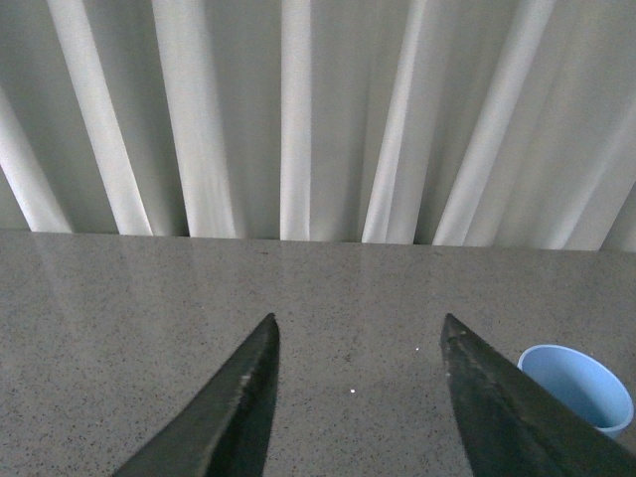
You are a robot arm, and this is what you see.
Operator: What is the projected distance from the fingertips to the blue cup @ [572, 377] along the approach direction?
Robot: I'd say 15.7 centimetres.
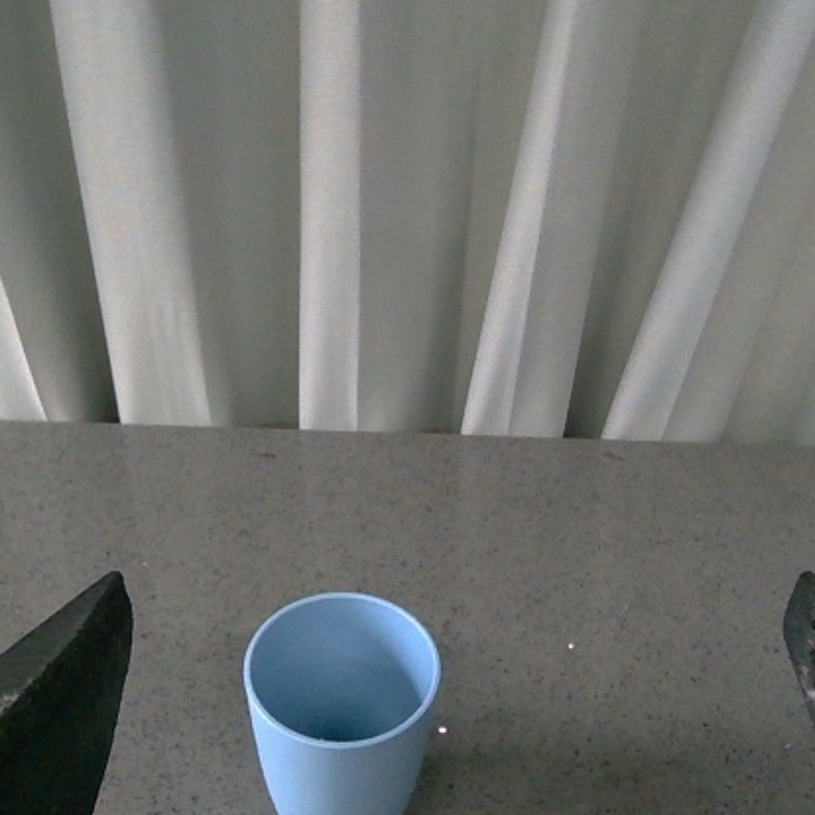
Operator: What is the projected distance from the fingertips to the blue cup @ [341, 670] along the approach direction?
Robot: I'd say 19.0 centimetres.
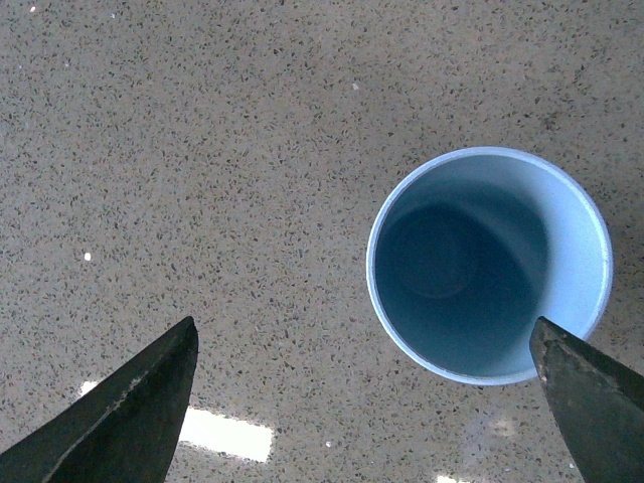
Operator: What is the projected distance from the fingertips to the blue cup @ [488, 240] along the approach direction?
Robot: I'd say 12.1 centimetres.
